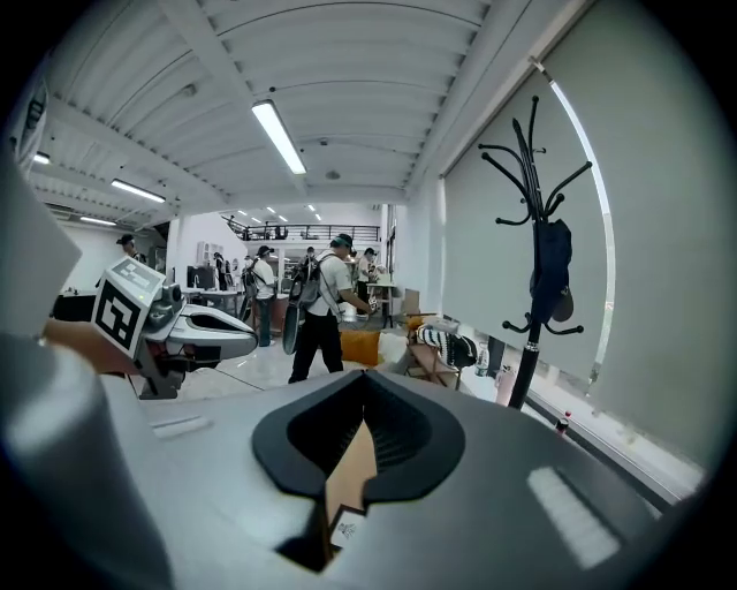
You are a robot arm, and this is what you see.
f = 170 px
Which is closer to the camera if you compare the surface at (310, 202) and the surface at (483, 371)? Answer: surface at (483, 371)
what is distance between the surface at (411, 248) and the surface at (483, 371)
(Unit: m) Number only. Answer: 2.21
the depth at the surface at (430, 338)? (Unit: m) Number only. Answer: 1.26
Next: depth of the surface at (397, 138) minus depth of the surface at (469, 297). (Unit: m) Number only. Answer: 0.24
I'm trying to tell which is farther from the camera, the surface at (411, 248) or the surface at (359, 437). Answer: surface at (411, 248)
From the surface at (469, 297), how far is the surface at (430, 338)? (Unit: m) Number only. Answer: 0.62
